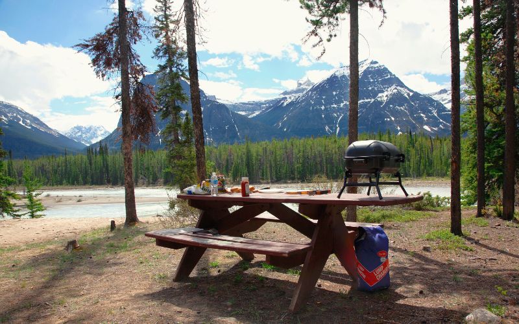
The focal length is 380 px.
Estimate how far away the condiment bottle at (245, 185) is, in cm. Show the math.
Opposite edges: (244, 177), (245, 196)
True span ≈ 26.4 cm
Span in pixels = √((245 - 244)² + (196 - 177)²) = 19 px
Depth = focal length · true span / span in pixels = 380 · 26.4 / 19 = 528.0 cm
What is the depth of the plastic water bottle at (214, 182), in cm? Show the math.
Opposite edges: (214, 172), (214, 195)
True span ≈ 35.1 cm
Span in pixels = 195 - 172 = 23 px
Depth = focal length · true span / span in pixels = 380 · 35.1 / 23 = 579.9 cm
